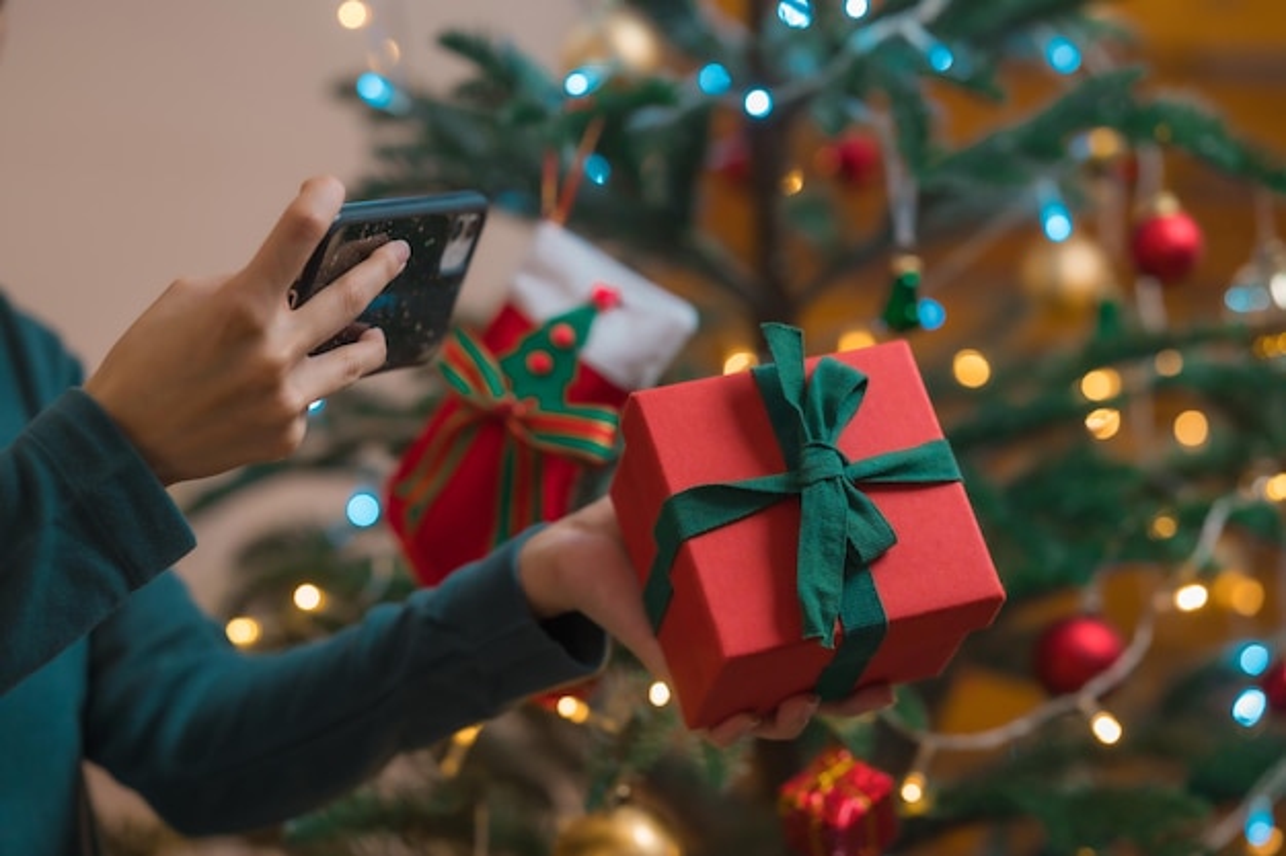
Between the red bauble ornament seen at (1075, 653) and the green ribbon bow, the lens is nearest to the green ribbon bow.
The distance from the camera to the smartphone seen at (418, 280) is 101 centimetres.
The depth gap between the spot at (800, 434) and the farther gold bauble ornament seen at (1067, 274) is 60 centimetres.
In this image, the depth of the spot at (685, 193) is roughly 138 centimetres.
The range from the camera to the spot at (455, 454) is 132 centimetres.
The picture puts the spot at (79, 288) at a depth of 171 centimetres.
